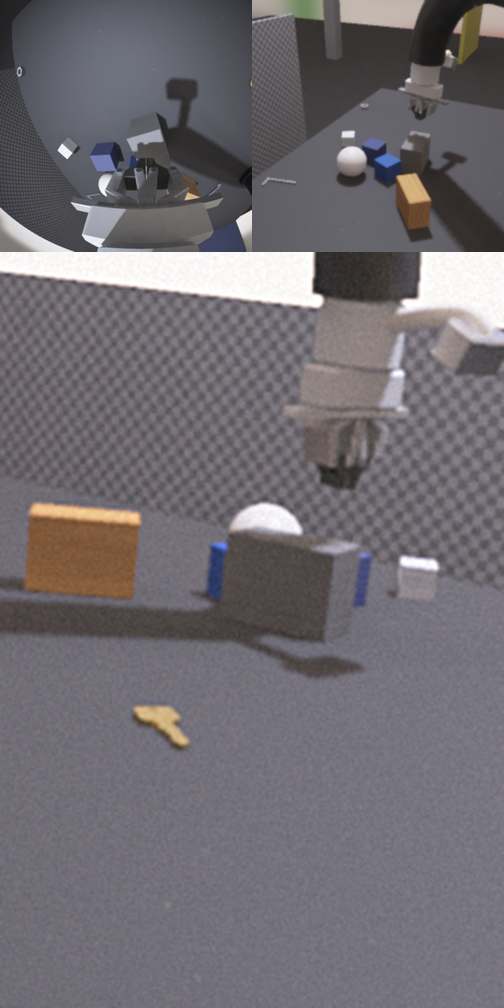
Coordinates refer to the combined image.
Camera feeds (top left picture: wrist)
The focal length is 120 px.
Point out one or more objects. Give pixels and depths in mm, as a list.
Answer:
- nut (22, 71): 170 mm
- hex key (92, 194): 312 mm
- cube (68, 147): 210 mm
- block (105, 157): 186 mm

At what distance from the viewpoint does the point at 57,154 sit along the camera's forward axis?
0.849 ft

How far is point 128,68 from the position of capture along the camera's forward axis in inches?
6.23

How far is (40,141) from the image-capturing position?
1.815 ft

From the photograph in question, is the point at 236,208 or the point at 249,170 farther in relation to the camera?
the point at 236,208

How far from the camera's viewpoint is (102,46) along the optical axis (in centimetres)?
14.8

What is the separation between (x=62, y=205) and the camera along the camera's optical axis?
549mm

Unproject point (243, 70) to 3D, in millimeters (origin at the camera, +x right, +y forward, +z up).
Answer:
(198, 119, 98)

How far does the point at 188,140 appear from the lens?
0.638 ft

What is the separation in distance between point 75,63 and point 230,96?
26.3cm

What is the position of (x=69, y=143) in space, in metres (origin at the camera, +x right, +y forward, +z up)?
(-0.112, 0.220, -0.034)

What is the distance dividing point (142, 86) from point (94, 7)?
0.16 m

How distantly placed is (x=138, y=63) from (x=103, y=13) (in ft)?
0.33

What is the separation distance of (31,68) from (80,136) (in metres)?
0.18

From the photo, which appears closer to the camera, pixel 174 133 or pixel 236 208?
pixel 174 133

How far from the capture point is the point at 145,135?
13.5 centimetres

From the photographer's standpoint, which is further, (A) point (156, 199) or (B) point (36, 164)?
(B) point (36, 164)

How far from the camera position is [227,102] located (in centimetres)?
15.1
